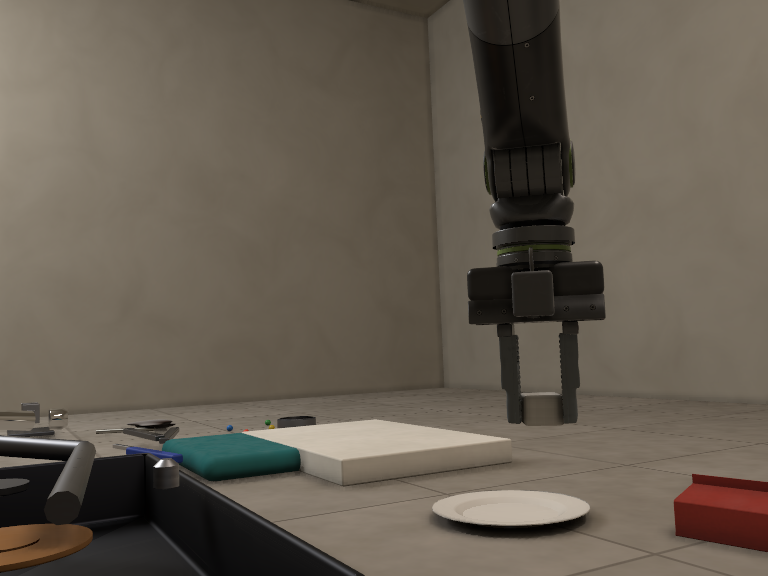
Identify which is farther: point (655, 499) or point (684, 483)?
point (684, 483)

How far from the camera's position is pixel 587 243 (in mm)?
3774

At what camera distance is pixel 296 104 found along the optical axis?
461.3 cm

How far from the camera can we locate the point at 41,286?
12.413ft

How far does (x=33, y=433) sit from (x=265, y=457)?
1468mm

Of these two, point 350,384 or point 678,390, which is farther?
point 350,384

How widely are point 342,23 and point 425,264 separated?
175.4 centimetres

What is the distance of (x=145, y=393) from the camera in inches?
157.05

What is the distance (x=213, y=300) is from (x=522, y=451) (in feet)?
9.006

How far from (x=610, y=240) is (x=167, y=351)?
99.67 inches

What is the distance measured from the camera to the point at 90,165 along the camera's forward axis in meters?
3.961

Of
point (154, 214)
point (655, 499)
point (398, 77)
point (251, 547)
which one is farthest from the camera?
point (398, 77)

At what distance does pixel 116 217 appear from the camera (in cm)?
400.3

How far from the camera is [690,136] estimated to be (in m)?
3.220

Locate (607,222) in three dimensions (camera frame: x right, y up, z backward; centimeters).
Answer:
(115.8, 33.9, -365.2)

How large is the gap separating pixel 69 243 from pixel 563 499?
339.7 cm

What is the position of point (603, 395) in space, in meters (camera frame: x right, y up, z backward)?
(1.142, -0.559, -3.667)

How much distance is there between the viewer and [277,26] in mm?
4600

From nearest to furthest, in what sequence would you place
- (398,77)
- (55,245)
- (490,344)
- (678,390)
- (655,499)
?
1. (655,499)
2. (678,390)
3. (55,245)
4. (490,344)
5. (398,77)

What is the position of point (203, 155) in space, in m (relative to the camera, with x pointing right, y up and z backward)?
(-1.096, 0.805, -4.280)

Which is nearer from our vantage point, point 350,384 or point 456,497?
point 456,497

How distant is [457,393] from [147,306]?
1899 millimetres

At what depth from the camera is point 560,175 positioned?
579 mm
